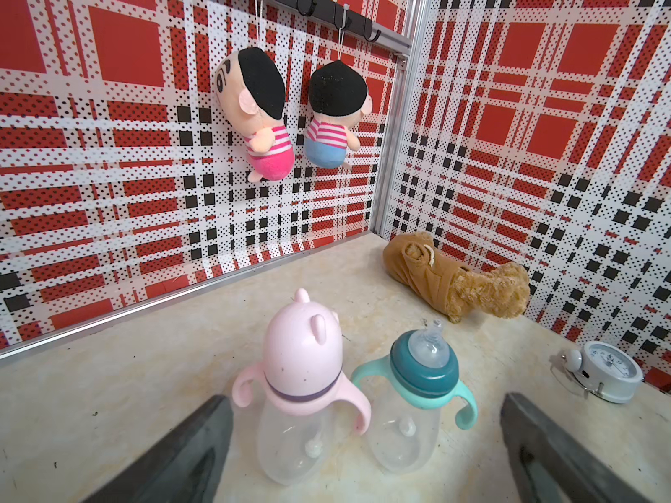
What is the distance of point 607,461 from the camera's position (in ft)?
1.064

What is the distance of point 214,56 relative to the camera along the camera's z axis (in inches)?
17.56

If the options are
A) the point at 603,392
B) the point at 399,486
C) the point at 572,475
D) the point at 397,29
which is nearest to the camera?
the point at 572,475

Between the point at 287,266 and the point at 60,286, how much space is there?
345mm

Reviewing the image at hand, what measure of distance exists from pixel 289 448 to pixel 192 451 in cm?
28.4

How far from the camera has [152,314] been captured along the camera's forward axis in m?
0.479

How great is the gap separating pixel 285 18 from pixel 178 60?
0.628ft

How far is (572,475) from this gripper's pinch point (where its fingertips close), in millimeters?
57

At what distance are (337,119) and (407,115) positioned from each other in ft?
1.011

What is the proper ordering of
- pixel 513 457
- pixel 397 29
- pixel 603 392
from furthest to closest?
pixel 397 29 > pixel 603 392 > pixel 513 457

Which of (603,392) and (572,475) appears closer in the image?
(572,475)

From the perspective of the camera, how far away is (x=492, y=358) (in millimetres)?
458

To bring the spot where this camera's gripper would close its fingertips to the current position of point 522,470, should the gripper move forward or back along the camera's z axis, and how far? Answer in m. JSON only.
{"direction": "back", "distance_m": 0.018}

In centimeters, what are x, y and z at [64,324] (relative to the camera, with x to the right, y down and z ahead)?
(-40.6, 10.3, 47.6)

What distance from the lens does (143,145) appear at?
44.1cm

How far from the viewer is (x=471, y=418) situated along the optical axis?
28.3 cm

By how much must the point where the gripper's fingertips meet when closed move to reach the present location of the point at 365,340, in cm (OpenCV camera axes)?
(4.3, 8.9, 37.3)

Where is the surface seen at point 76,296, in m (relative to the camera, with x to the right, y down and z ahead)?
(-0.388, 0.064, 0.474)

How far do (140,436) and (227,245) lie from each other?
0.350m

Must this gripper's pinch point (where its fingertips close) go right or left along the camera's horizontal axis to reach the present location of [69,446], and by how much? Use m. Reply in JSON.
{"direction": "left", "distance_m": 0.275}

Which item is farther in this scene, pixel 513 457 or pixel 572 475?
pixel 513 457

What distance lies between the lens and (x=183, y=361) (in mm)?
411

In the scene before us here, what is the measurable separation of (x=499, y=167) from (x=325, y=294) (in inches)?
18.78

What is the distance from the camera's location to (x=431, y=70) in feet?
2.207

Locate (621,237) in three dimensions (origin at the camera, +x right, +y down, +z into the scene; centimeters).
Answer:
(53.8, -2.5, 47.6)

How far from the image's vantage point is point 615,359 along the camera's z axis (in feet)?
1.361

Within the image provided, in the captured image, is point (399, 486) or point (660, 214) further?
point (660, 214)
